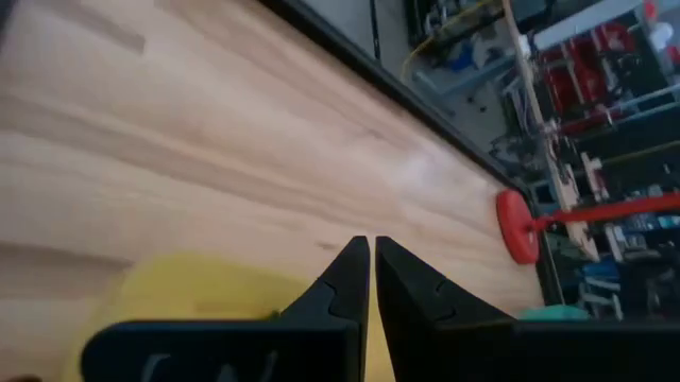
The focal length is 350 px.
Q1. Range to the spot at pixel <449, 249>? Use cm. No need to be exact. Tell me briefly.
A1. Maybe 44 centimeters.

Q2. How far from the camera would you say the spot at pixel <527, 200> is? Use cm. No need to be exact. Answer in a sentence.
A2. The spot at pixel <527, 200> sits about 78 centimeters away.

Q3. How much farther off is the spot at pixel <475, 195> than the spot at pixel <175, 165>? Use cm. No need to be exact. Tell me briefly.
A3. 37 centimeters farther.

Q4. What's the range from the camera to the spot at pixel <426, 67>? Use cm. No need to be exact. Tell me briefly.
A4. Looks like 306 centimeters.

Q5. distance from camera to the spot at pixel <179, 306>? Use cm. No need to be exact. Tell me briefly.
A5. 18 centimeters.

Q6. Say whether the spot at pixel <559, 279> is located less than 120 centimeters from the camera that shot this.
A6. yes

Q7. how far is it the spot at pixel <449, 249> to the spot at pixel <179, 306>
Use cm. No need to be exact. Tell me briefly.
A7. Estimated: 35 centimeters.

